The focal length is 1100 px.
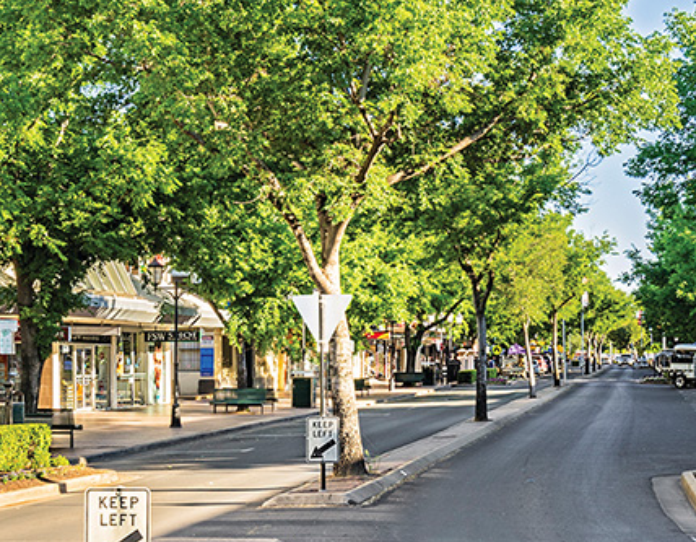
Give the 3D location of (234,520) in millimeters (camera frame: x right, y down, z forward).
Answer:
(-1495, 3289, 14425)

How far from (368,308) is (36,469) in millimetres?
27982

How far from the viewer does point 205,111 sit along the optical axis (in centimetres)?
1770

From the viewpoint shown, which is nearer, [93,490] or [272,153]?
[93,490]

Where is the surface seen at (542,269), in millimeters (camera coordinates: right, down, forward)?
(8892, -59, 50582)

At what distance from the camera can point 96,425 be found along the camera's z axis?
120ft

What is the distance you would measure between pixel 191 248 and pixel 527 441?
9562mm

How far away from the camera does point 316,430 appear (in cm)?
1651

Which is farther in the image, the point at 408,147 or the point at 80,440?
the point at 80,440

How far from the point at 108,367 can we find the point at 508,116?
3009 cm

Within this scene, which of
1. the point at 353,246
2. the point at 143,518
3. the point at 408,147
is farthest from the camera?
the point at 353,246

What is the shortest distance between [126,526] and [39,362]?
19763 mm

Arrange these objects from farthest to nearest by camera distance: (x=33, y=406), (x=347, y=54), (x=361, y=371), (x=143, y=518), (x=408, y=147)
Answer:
1. (x=361, y=371)
2. (x=33, y=406)
3. (x=408, y=147)
4. (x=347, y=54)
5. (x=143, y=518)

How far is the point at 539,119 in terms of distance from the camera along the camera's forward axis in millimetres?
18885

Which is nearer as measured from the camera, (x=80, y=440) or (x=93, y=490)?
(x=93, y=490)

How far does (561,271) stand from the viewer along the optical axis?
54801mm

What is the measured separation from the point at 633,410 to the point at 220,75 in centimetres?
2623

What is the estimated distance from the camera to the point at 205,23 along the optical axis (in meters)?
17.2

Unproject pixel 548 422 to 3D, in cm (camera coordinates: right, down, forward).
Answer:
(623, 469, 3399)

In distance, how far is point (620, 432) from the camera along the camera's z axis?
29.4 m

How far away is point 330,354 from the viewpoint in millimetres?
19167

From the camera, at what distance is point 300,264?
1660 inches

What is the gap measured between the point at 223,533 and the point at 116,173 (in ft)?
40.2
